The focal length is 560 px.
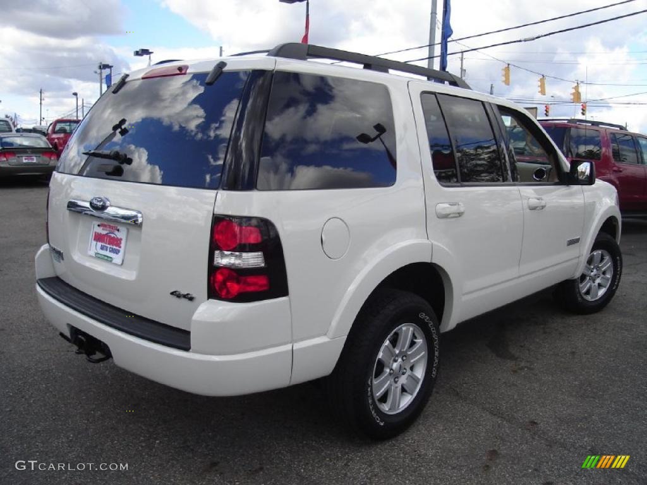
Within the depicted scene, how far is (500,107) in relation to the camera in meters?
3.85

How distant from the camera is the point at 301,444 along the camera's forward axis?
285 centimetres

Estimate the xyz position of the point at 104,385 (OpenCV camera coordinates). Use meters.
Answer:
(-1.35, 0.88, 3.43)

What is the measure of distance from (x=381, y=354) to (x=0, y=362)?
8.61 ft

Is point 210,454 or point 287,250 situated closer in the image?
point 287,250

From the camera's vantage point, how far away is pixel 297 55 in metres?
2.69

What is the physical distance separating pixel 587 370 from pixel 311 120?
2716 mm

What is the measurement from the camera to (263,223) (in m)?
2.24

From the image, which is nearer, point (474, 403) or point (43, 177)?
point (474, 403)

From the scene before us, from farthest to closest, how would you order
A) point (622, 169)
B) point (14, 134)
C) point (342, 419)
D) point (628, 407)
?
point (14, 134) > point (622, 169) > point (628, 407) > point (342, 419)

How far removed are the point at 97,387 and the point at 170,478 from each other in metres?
1.12

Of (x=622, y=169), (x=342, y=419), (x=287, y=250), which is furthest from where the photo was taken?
(x=622, y=169)

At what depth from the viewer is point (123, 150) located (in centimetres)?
271

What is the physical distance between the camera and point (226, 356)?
2.23m

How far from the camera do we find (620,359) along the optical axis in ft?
13.3

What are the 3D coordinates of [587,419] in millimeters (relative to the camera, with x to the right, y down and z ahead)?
(1500, 1002, 3166)

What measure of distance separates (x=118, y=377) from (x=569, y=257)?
135 inches

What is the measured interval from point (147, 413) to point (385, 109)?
2109 millimetres

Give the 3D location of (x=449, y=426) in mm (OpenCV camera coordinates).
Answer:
(689, 1007, 3051)

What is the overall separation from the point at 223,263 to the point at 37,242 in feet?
21.6

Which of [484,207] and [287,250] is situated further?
[484,207]

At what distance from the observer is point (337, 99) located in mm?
2658

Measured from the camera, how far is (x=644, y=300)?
5543mm
